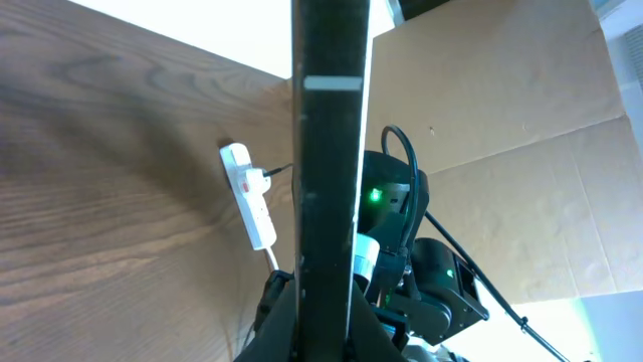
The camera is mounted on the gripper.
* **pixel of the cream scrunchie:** not in view
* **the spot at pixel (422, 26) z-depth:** 888 millimetres
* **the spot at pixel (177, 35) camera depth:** 583 millimetres
